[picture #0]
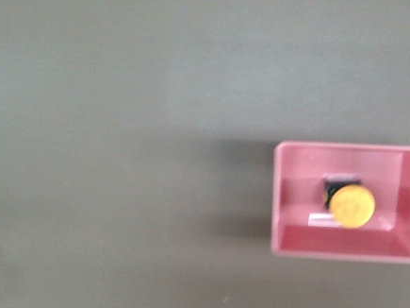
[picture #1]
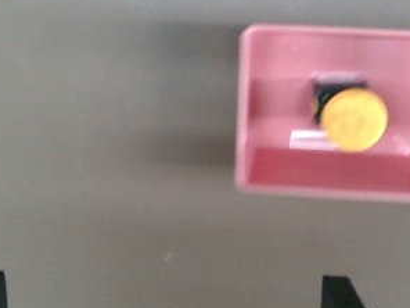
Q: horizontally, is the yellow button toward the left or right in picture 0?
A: Right.
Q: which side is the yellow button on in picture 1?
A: Right.
